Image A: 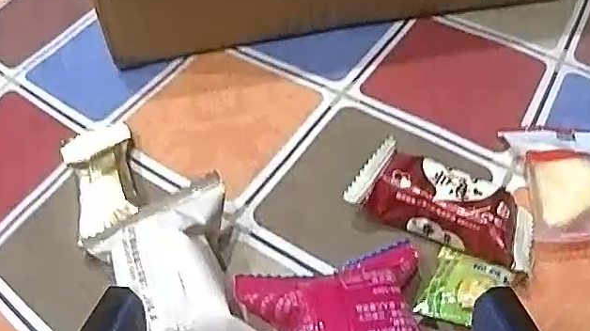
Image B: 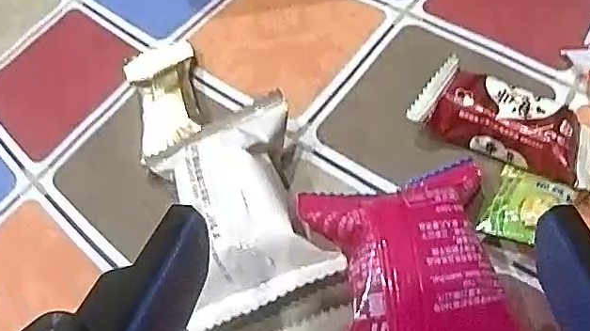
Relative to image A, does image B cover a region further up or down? Down.
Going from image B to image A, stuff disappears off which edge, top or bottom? Bottom.
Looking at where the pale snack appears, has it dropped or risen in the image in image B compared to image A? Risen.
